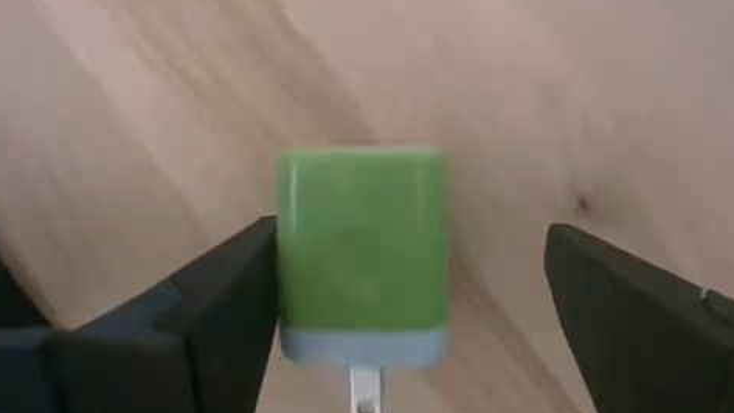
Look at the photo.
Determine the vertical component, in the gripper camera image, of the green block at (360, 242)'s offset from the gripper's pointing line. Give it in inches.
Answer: up: 0.5 inches
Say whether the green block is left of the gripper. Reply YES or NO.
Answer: YES
